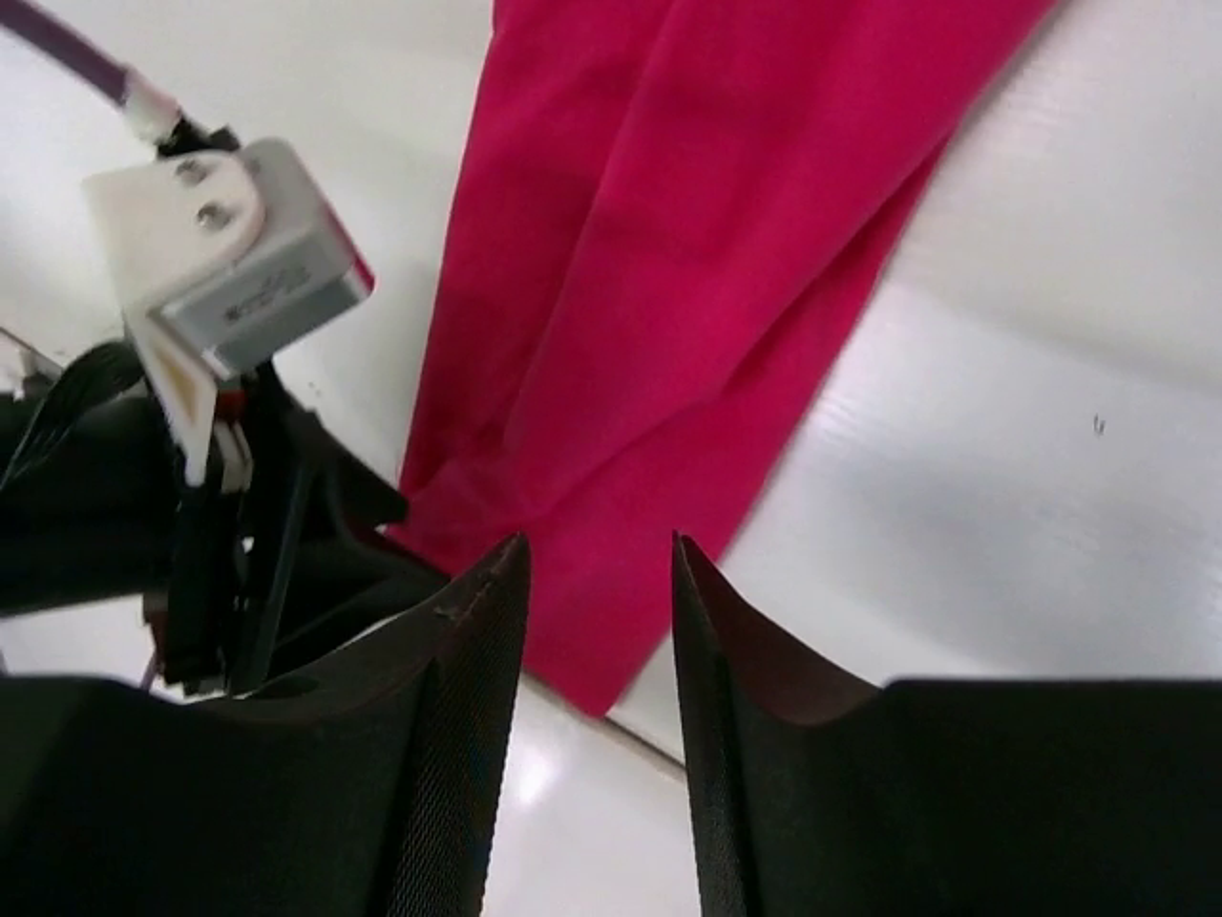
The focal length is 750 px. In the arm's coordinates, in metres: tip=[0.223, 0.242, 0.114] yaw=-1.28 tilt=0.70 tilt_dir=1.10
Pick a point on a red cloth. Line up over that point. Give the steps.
Red cloth: pixel (694, 180)
Where the gripper would land: (777, 408)
Error right in the image ≈ -0.030 m
Error up in the image ≈ 0.063 m
Image right, in the arm's axes = (cos(yaw), sin(yaw)) = (cos(-1.28), sin(-1.28)) = (0.287, -0.958)
Image up, in the arm's axes = (-sin(yaw), cos(yaw)) = (0.958, 0.287)
Move = error right × image right + error up × image up = -0.030 × (0.287, -0.958) + 0.063 × (0.958, 0.287) = (0.052, 0.047) m
Goal = tip + move = (0.223, 0.242) + (0.052, 0.047) = (0.275, 0.289) m
Distance to move = √(0.052² + 0.047²) = 0.070 m
Already lined up (within 0.02 m)? 0.070 ≥ 0.02, so no
